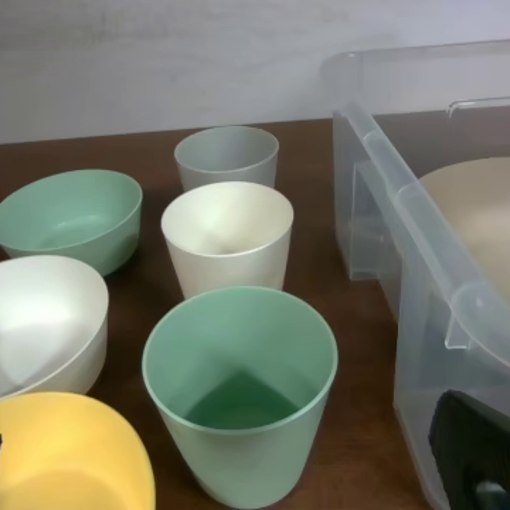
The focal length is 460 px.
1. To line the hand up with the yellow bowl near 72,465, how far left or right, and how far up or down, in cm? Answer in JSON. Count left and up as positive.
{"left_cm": 7.4, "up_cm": -12.6}
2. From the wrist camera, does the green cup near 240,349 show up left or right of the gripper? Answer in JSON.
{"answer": "right"}
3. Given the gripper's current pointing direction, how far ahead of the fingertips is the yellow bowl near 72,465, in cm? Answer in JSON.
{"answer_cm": 9.1}
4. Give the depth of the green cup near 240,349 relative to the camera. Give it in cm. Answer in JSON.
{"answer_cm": 23.2}
